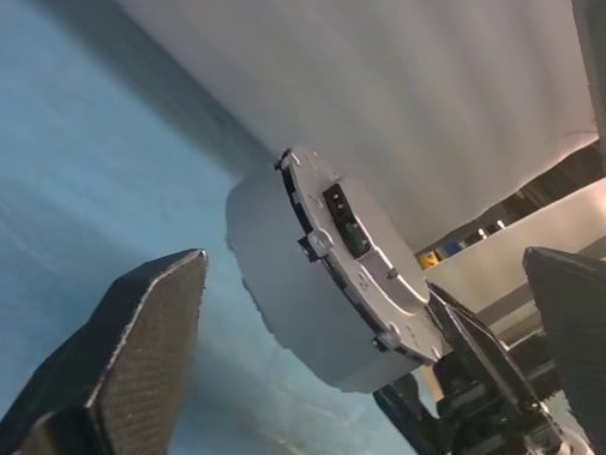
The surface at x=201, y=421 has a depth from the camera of 22 centimeters.
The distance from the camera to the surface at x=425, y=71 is 61 centimeters.
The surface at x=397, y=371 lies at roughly 16 centimeters from the camera.
